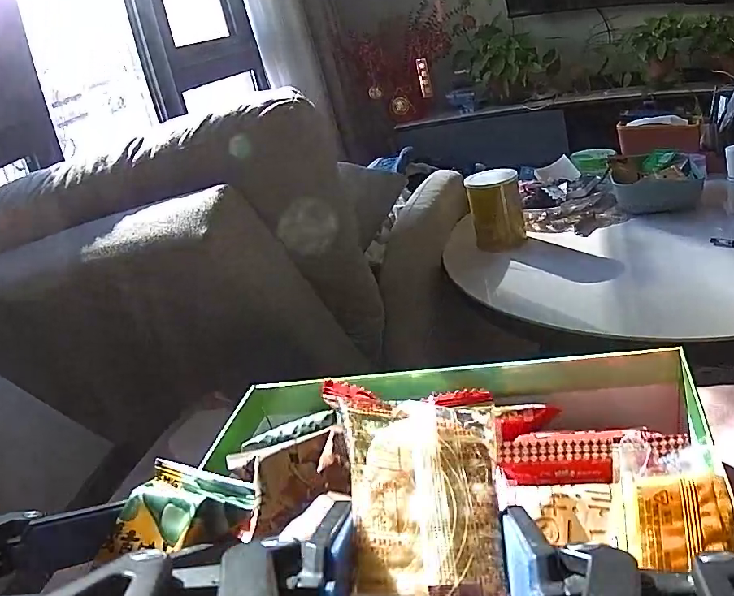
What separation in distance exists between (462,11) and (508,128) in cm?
53.9

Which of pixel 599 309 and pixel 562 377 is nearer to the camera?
pixel 562 377

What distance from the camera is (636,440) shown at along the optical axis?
8.75 inches

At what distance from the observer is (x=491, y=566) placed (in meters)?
0.104

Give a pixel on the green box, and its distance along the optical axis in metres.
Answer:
(688, 396), 0.283 metres

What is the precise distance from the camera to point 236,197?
0.542 meters

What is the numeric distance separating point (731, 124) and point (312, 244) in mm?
905

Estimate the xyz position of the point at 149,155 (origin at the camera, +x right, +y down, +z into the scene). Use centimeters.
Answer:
(-23.2, -15.5, 60.3)

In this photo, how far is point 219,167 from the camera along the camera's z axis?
0.583 metres

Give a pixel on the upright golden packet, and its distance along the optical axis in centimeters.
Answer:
(423,507), 11.4 centimeters

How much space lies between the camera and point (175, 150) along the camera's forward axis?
592 mm

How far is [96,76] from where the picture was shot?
1.585m

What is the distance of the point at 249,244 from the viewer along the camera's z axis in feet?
1.807

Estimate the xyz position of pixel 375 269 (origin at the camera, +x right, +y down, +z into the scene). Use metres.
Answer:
(0.012, -0.040, 0.851)

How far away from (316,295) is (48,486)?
89.3 centimetres

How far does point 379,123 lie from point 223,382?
1.946 metres

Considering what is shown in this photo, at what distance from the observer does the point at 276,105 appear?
0.585 metres

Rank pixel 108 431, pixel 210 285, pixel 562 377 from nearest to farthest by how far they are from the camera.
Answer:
pixel 562 377 → pixel 210 285 → pixel 108 431

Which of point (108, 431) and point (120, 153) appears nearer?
point (120, 153)
